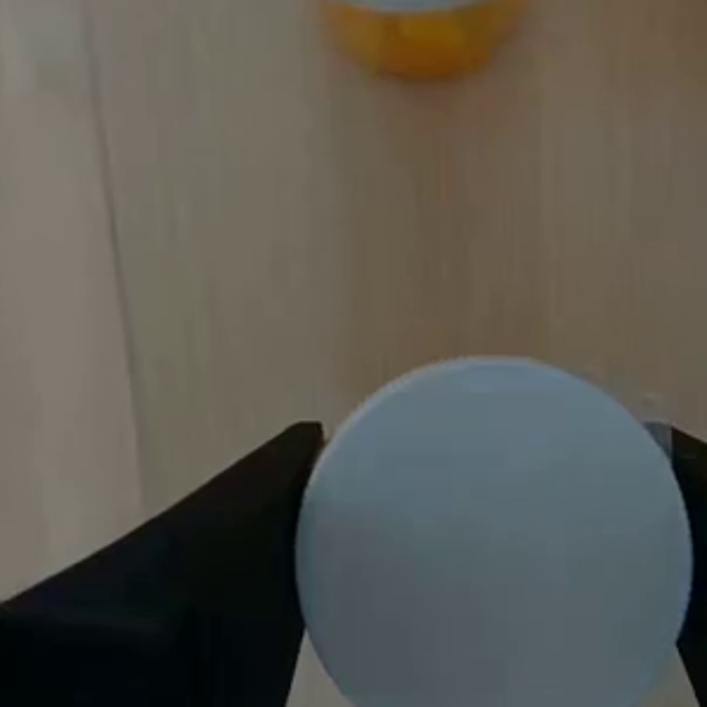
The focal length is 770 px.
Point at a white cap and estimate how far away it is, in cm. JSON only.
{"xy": [495, 542], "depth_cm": 8.5}
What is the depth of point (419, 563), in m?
0.085
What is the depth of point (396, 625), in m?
0.085
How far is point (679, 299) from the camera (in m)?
0.192
